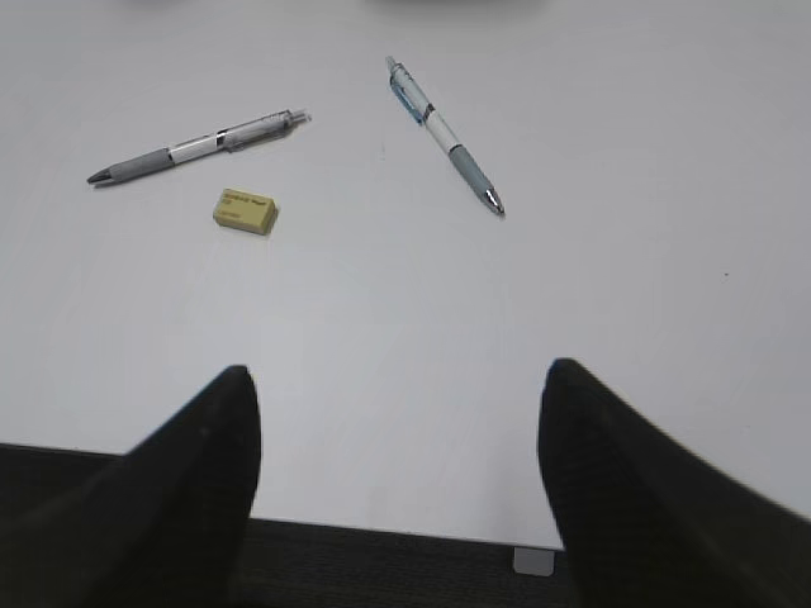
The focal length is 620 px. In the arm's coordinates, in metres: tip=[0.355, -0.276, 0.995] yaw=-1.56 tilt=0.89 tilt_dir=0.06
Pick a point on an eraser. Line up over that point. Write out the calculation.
Eraser: at (246, 212)
Where the gripper would land: (423, 522)
Error right in the picture ≈ -0.103 m
Error up in the picture ≈ 0.180 m
Picture right, in the arm's axes = (cos(yaw), sin(yaw)) = (cos(-1.56), sin(-1.56)) = (0.011, -1.000)
Picture up, in the arm's axes = (-sin(yaw), cos(yaw)) = (1.000, 0.011)
Move = error right · picture right + error up · picture up = -0.103 · (0.011, -1.000) + 0.180 · (1.000, 0.011) = (0.179, 0.105) m
Goal = tip + move = (0.355, -0.276) + (0.179, 0.105) = (0.534, -0.171) m
Length of the move = √(0.179² + 0.105²) = 0.208 m
Lined up before moving (within 0.02 m)? 0.208 ≥ 0.02, so no
